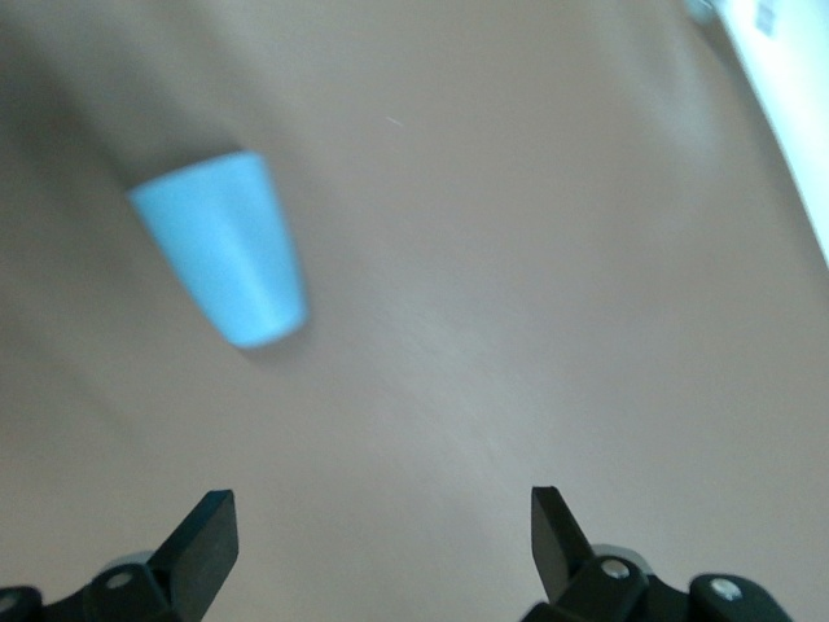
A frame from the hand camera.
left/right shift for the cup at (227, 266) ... left by 10.8cm
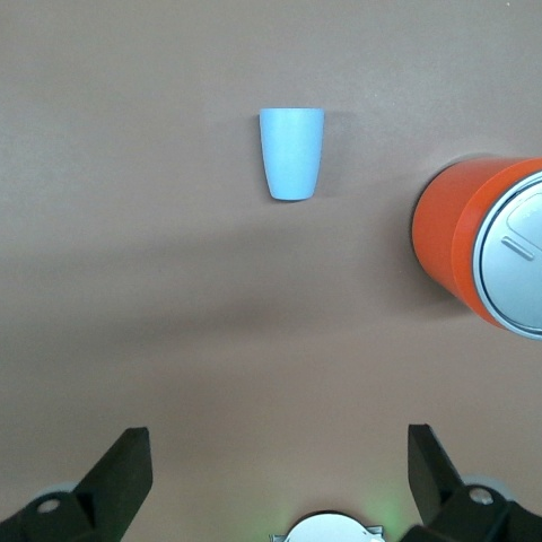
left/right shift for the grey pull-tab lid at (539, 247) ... right by 22.3cm
